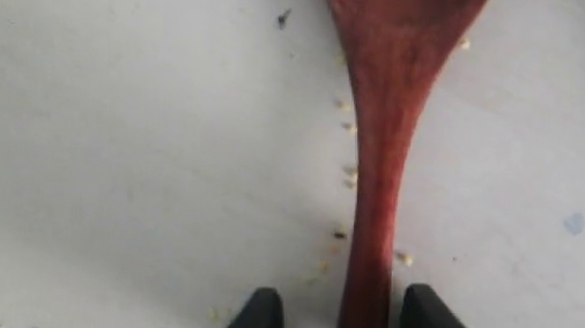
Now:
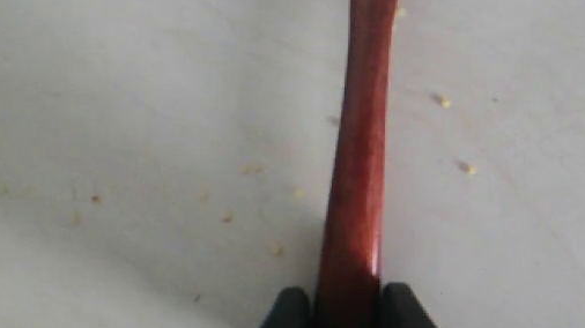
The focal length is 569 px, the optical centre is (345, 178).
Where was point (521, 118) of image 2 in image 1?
[479, 277]
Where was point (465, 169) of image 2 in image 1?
hidden
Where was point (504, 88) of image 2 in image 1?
[463, 248]
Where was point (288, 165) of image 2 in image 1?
hidden
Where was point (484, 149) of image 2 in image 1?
hidden
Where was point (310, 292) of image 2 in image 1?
on the gripper
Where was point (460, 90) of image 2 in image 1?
[422, 248]
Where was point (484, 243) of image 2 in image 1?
out of view
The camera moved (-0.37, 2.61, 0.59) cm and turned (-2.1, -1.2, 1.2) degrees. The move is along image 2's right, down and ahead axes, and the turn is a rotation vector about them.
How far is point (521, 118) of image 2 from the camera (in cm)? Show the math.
In image 1: (479, 277)
Lens distortion: small
Corrected for the turn = (479, 277) rotated by (2.1, 1.2, -1.2) degrees = (493, 253)
Disparity in y = 253 − 118 = 135 px
Pixels from centre = 253 − 178 = 75 px
Depth = (focal length × move down − pixels from centre × move ahead) / disparity = (569 × 2.61 − 75 × 0.59) / 135 = (1485.09 − 44.25) / 135 = 1440.84 / 135 = 10.7 cm
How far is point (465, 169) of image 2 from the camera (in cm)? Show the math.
In image 1: hidden, so can't triangulate
Depth by eye ≈ 11.0 cm
